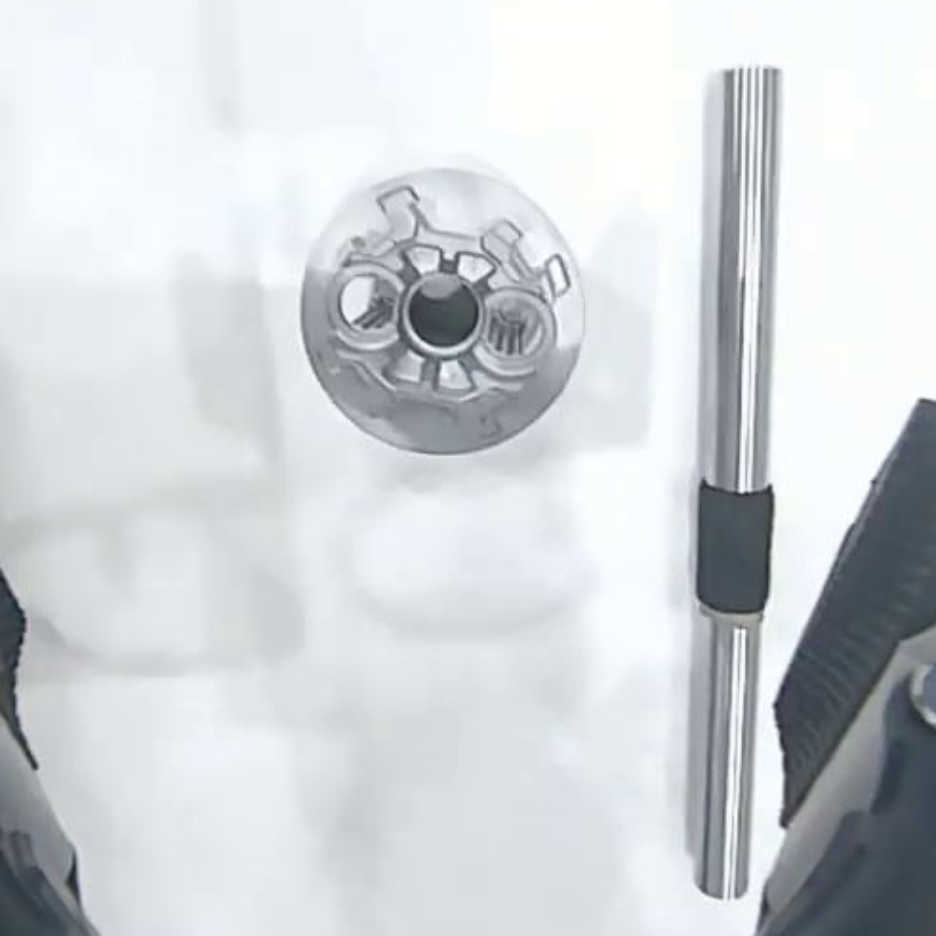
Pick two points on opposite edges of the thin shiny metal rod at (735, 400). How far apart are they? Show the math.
Real size: about 23.1 cm
Endpoints: (721, 897), (746, 68)
Size in the image = sqrt((746 - 721)^2 + (897 - 68)^2) = 829 px
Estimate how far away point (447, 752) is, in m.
0.273
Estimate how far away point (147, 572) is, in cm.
26.9
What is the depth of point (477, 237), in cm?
18.7
